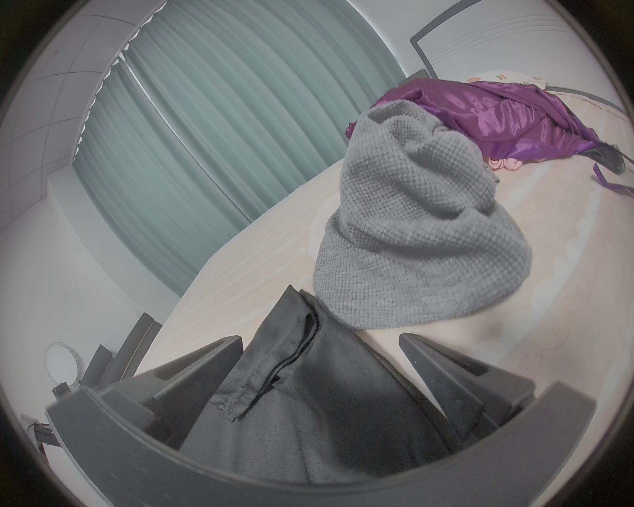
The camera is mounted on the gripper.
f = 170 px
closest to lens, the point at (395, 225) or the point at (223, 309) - the point at (395, 225)
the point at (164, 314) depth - 64.4 in
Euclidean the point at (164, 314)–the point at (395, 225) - 102.7 in
